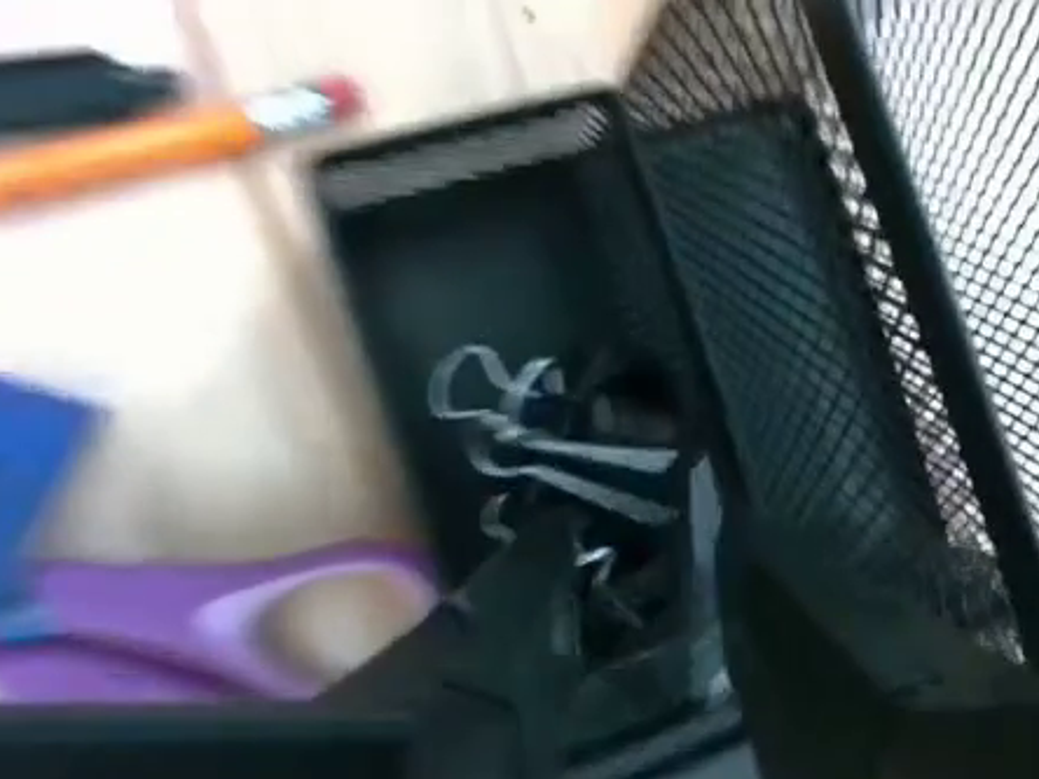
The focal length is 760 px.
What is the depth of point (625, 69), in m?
0.17
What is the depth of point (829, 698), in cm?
7.1
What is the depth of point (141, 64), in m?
0.15
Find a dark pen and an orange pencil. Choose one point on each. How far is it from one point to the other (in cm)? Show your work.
Dark pen: at (54, 92), depth ≈ 14.1 cm
Orange pencil: at (195, 136), depth ≈ 14.8 cm
Difference in the image plane ≈ 2.4 cm
Depth difference = 14.8 - 14.1 = 0.7 cm
Straight-line distance = √(difference in the image plane² + depth difference²) = √(2.4² + 0.7²) = 2.5 cm
